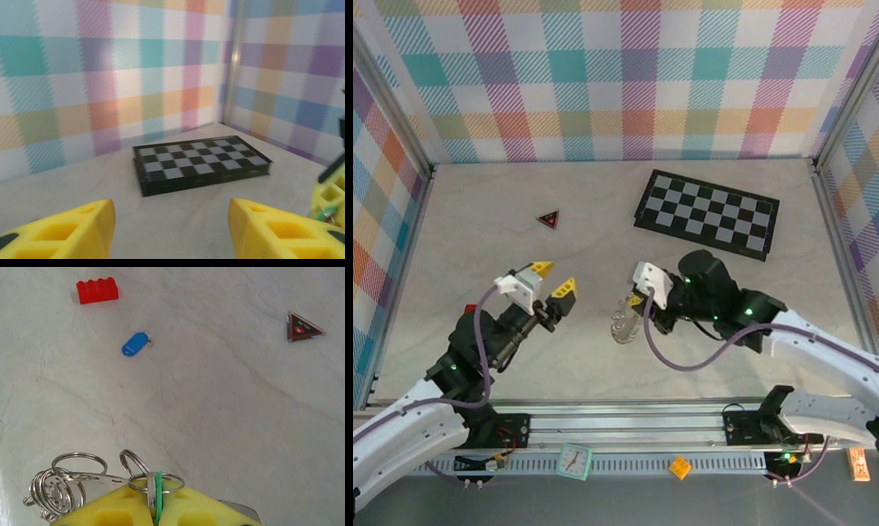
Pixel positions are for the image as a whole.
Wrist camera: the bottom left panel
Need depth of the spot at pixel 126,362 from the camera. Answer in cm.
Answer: The spot at pixel 126,362 sits about 37.9 cm away.
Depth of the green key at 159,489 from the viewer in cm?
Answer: The camera is 8.1 cm from the green key at 159,489.
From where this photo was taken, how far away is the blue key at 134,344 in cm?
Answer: That's 38.8 cm.
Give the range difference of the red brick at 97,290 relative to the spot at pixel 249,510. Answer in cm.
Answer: About 13.0 cm further away.
